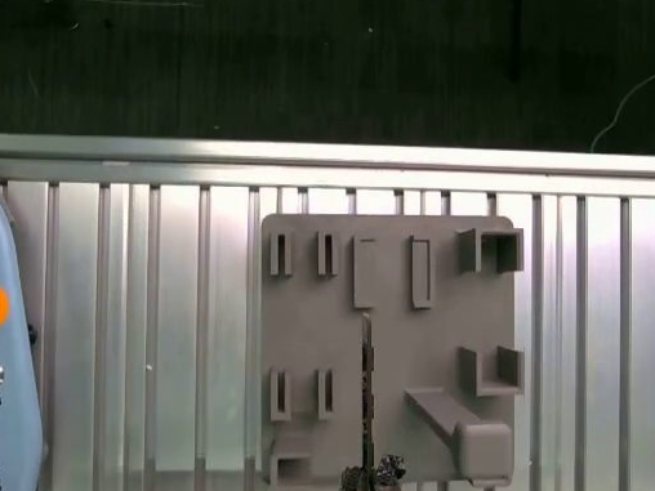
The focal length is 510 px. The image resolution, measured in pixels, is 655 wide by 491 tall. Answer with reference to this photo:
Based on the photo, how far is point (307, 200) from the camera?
422mm

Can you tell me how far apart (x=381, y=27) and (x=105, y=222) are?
41.18 inches

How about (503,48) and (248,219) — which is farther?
(503,48)

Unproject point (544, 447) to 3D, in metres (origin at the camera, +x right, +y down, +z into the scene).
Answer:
(0.183, 0.171, 0.416)

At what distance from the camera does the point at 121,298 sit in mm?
406

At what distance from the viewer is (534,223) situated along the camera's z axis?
0.432 meters

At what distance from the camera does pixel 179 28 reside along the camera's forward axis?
4.061ft

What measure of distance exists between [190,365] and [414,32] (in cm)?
111.4

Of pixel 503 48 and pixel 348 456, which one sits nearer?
pixel 348 456

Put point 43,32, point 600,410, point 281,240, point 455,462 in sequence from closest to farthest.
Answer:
point 455,462 < point 281,240 < point 600,410 < point 43,32

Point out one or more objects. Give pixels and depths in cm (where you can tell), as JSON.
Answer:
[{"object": "grey tray", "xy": [435, 334], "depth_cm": 41.0}, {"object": "memory stick", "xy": [366, 387]}]

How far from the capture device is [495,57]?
4.219ft

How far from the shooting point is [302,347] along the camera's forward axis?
40.4cm

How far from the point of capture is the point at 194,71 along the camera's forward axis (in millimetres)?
1232

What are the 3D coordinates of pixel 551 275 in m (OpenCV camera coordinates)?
(0.190, 0.025, 0.428)

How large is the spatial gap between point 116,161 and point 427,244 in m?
0.259

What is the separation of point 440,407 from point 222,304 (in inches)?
7.32

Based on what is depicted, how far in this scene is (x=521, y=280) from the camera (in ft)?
1.395
